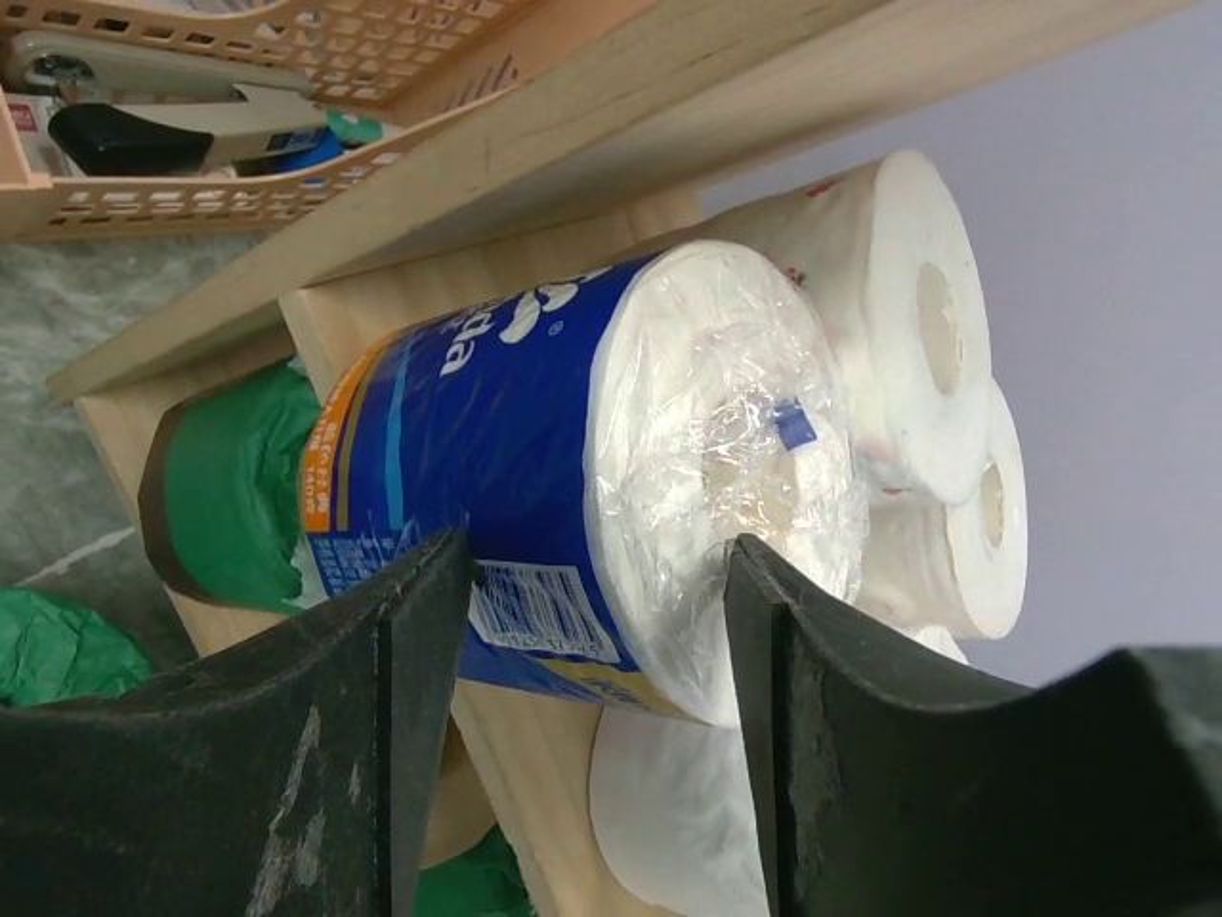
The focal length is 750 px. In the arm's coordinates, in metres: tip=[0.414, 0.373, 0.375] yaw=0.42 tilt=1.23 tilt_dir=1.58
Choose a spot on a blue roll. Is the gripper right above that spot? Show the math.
Blue roll: pixel (554, 459)
Going straight down, the gripper lands at: (609, 538)
Error right in the image ≈ -0.019 m
Error up in the image ≈ 0.013 m
Image right, in the arm's axes = (cos(yaw), sin(yaw)) = (cos(0.42), sin(0.42)) = (0.913, 0.408)
Image up, in the arm's axes = (-sin(yaw), cos(yaw)) = (-0.408, 0.913)
Move = error right · image right + error up · image up = -0.019 · (0.913, 0.408) + 0.013 · (-0.408, 0.913) = (-0.023, 0.004) m
New position = tip + move = (0.414, 0.373) + (-0.023, 0.004) = (0.391, 0.377) m
Length of the move = √((-0.023)² + 0.004²) = 0.023 m
Lined up (within 0.02 m)? 0.023 ≥ 0.02, so no
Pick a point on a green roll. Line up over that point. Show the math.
Green roll: pixel (230, 497)
Going straight down, the gripper lands at: (609, 538)
Error right in the image ≈ 0.001 m
Error up in the image ≈ 0.020 m
Image right, in the arm's axes = (cos(yaw), sin(yaw)) = (cos(0.42), sin(0.42)) = (0.913, 0.408)
Image up, in the arm's axes = (-sin(yaw), cos(yaw)) = (-0.408, 0.913)
Move = error right · image right + error up · image up = 0.001 · (0.913, 0.408) + 0.020 · (-0.408, 0.913) = (-0.007, 0.019) m
New position = tip + move = (0.414, 0.373) + (-0.007, 0.019) = (0.407, 0.392) m
Length of the move = √((-0.007)² + 0.019²) = 0.02025 m
Already lined up (within 0.02 m)? 0.02025 ≥ 0.02, so no
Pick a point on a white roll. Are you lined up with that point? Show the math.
White roll: pixel (669, 822)
Going straight down, the gripper lands at: (609, 538)
Error right in the image ≈ 0.088 m
Error up in the image ≈ -0.085 m
Image right, in the arm's axes = (cos(yaw), sin(yaw)) = (cos(0.42), sin(0.42)) = (0.913, 0.408)
Image up, in the arm's axes = (-sin(yaw), cos(yaw)) = (-0.408, 0.913)
Move = error right · image right + error up · image up = 0.088 · (0.913, 0.408) + (-0.085) · (-0.408, 0.913) = (0.115, -0.042) m
New position = tip + move = (0.414, 0.373) + (0.115, -0.042) = (0.529, 0.331) m
Length of the move = √(0.115² + (-0.042)²) = 0.122 m
Lined up (within 0.02 m)? 0.122 ≥ 0.02, so no
